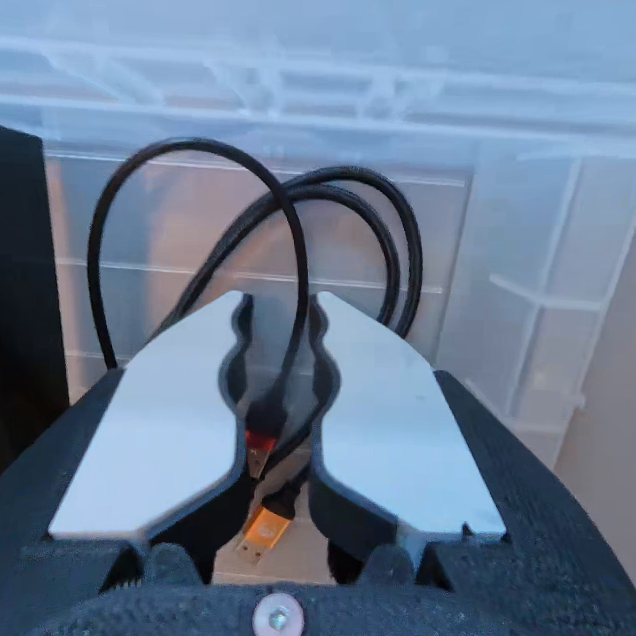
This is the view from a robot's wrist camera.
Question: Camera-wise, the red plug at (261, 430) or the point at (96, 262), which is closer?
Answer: The point at (96, 262).

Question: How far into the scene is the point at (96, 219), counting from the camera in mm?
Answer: 127mm.

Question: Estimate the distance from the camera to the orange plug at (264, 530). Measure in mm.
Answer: 168mm.

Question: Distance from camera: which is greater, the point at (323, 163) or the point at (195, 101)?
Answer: The point at (323, 163).

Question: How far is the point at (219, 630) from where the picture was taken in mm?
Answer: 47mm.

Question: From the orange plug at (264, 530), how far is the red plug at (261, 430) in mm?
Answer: 42mm.

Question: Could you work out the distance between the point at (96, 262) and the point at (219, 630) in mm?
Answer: 119mm.

